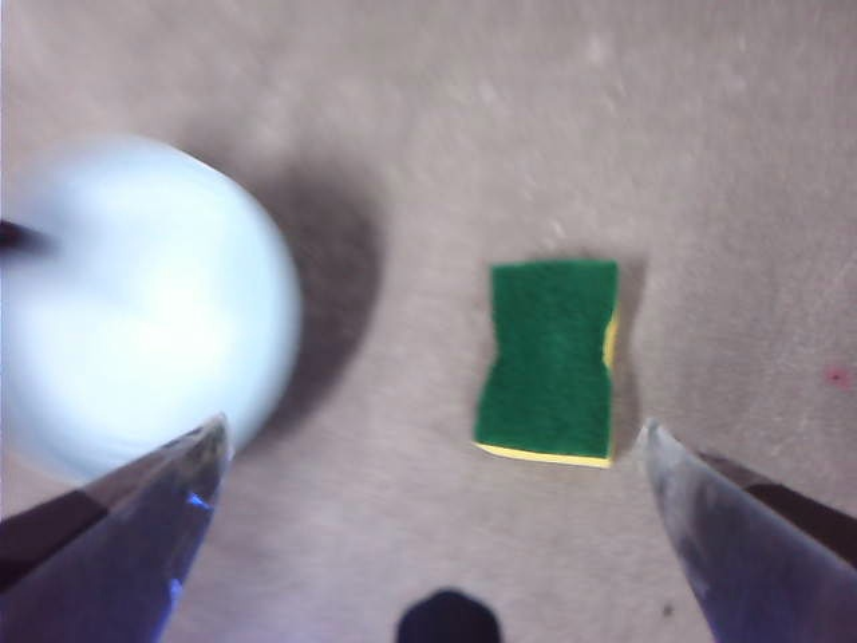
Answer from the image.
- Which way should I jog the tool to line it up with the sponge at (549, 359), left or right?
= right
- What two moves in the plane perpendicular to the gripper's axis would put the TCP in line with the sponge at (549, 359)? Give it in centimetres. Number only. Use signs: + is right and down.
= 5.5, 5.3
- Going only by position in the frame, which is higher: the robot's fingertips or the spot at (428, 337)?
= the spot at (428, 337)
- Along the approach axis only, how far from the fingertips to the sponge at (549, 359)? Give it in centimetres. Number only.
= 15.4
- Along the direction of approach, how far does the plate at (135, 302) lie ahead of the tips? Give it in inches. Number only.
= 10.4
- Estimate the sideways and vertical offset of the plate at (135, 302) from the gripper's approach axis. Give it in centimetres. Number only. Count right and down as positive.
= -20.0, 6.2
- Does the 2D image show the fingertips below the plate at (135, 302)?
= yes
